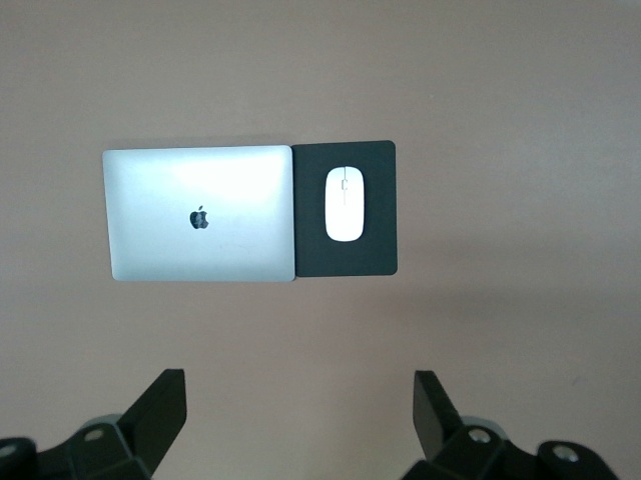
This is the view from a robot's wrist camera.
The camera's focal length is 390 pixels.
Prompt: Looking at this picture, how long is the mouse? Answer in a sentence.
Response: The longest side of the mouse is approximately 0.115 metres.

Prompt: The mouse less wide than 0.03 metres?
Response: Nope

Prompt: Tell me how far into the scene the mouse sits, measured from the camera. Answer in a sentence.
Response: Seen from the camera, the mouse lies at a depth of 0.588 metres.

